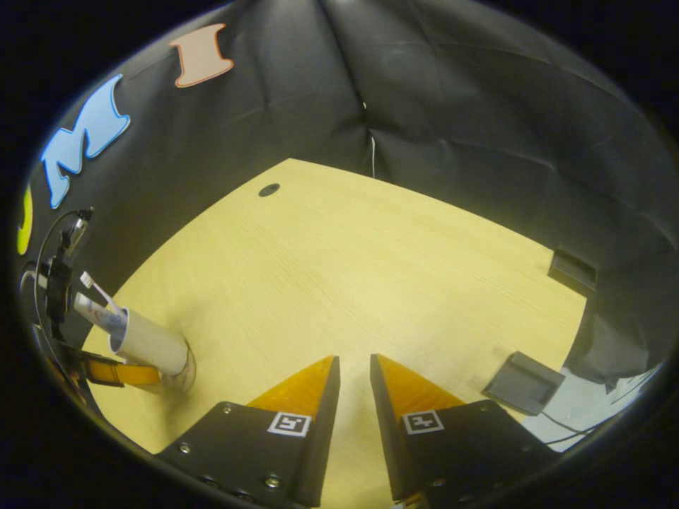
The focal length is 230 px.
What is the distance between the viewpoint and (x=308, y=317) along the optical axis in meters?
0.271

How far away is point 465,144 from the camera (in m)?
0.478

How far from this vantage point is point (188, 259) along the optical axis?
0.434m

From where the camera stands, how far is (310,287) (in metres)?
0.303

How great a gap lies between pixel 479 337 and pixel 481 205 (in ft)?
1.691

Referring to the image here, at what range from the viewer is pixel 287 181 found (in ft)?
1.799

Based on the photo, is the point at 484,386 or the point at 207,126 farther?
the point at 207,126

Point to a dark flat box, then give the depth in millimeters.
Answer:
(523, 383), 125 millimeters

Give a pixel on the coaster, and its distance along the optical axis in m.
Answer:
(186, 371), 0.233 m

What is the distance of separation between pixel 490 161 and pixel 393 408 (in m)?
0.625

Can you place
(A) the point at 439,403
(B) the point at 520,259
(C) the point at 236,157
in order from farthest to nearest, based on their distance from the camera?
(C) the point at 236,157, (B) the point at 520,259, (A) the point at 439,403

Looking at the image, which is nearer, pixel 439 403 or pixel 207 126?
pixel 439 403

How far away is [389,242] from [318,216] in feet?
0.483

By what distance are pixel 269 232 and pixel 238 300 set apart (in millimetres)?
154

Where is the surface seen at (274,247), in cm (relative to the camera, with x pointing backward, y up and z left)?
(-37.9, 1.6, 10.8)

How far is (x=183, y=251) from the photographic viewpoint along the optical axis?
468 mm

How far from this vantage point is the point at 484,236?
287 mm

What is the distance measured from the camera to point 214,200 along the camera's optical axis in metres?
0.593

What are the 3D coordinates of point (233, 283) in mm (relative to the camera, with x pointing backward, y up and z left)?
(-347, -48, 172)

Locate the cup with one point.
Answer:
(146,344)
